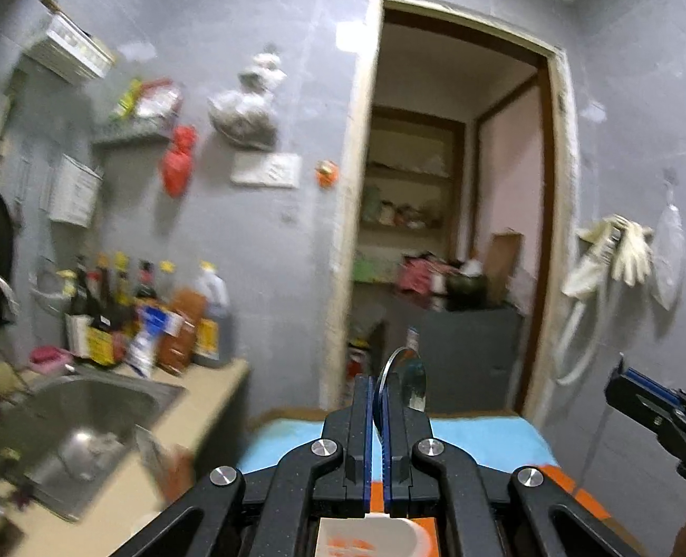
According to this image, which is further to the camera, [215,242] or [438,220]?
[438,220]

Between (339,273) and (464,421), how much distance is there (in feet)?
1.604

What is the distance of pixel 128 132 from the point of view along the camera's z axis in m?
0.668

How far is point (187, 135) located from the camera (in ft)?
2.443

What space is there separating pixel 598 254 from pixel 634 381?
88.8cm

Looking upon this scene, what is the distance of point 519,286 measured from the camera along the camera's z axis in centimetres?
125.7

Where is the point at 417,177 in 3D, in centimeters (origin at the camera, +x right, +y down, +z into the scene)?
(51.2, -71.6, 215.6)

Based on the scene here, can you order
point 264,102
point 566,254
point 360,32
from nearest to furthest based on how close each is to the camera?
point 264,102 → point 360,32 → point 566,254

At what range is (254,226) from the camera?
2.691 feet

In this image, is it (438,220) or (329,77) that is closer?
(329,77)

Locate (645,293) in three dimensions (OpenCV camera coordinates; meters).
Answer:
(0.854, 0.023, 0.620)

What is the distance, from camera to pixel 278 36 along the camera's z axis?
2.549 feet

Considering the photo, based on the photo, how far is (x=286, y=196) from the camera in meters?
0.821

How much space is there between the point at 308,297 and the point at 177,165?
499 mm

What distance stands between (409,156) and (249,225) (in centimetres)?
169.2

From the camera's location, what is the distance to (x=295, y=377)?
2.814 feet

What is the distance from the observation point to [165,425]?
1.480 ft

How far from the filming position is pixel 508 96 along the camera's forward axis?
1477mm

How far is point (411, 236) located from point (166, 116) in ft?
5.871

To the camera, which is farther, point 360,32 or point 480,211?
point 480,211

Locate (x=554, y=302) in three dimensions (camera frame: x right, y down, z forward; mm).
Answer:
(696, 69, 902)

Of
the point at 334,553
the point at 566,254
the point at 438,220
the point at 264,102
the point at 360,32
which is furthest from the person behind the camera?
the point at 438,220

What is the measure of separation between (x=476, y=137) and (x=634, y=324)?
171.8 cm
